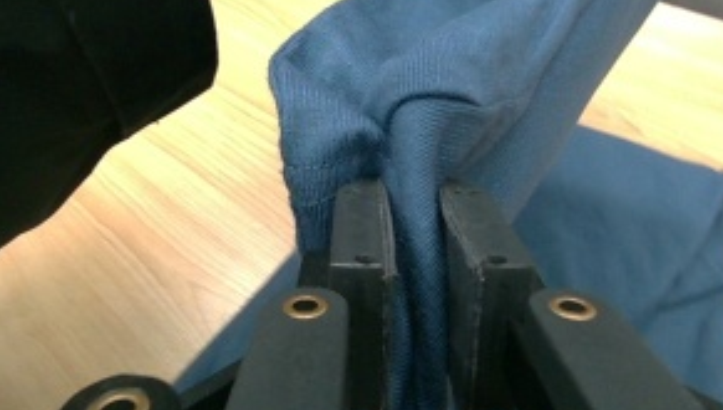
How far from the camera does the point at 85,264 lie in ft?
1.051

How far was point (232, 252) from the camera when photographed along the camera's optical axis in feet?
1.052

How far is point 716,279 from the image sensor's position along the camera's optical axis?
0.925 feet

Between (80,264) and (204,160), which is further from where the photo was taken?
(204,160)

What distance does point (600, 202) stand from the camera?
31.7cm

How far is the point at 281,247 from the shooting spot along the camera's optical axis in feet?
1.057

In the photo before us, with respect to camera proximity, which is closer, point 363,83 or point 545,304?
point 545,304

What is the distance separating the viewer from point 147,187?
0.359 metres

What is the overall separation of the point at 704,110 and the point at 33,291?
1.502 ft

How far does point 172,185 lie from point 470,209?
0.302 m

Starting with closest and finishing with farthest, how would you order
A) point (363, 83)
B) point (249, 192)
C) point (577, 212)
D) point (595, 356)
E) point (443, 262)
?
point (595, 356)
point (443, 262)
point (363, 83)
point (577, 212)
point (249, 192)

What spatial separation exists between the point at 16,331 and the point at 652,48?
49.3 centimetres

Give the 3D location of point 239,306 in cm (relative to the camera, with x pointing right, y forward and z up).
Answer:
(-6.6, 29.6, -5.5)

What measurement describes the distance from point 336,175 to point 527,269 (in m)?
0.045

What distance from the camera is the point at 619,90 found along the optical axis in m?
0.405

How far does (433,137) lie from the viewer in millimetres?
107

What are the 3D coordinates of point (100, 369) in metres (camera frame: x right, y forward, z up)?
(-0.133, 0.277, -0.084)

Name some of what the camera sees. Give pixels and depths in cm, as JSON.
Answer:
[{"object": "cloth", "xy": [433, 123], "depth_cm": 10.7}]
